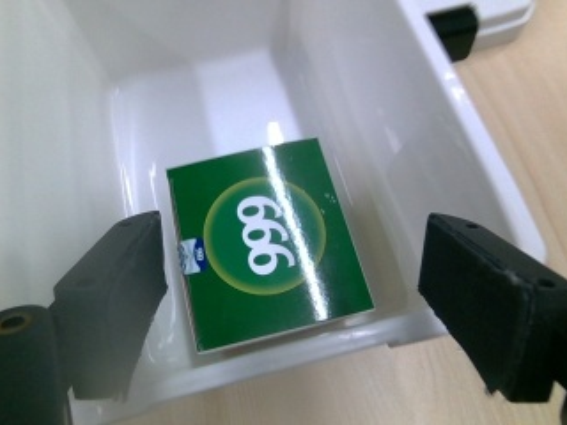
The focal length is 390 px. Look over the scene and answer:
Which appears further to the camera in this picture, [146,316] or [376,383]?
[376,383]

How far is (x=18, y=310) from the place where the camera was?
0.063 m

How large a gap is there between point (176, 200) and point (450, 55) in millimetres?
250

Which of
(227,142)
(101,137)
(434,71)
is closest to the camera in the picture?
(434,71)

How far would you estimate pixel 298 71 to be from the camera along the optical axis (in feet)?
1.010

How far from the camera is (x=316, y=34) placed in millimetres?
274

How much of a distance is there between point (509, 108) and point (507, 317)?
27.9 centimetres

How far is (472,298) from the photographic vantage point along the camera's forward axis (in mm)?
83

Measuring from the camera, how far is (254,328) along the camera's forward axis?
15.9 centimetres

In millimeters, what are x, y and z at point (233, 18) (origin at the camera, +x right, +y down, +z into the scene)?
(-38, -144, 283)

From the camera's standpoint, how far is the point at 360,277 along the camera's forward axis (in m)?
0.167

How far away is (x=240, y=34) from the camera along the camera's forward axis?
0.296m

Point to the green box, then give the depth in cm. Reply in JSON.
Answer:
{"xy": [268, 239], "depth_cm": 17.3}

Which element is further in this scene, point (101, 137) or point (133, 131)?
point (133, 131)

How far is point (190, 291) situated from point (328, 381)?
4.41 inches

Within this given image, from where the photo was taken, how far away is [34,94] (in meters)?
0.178

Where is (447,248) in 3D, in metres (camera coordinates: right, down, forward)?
(0.037, 0.008, 0.091)

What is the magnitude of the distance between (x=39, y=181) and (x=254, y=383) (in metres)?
0.159
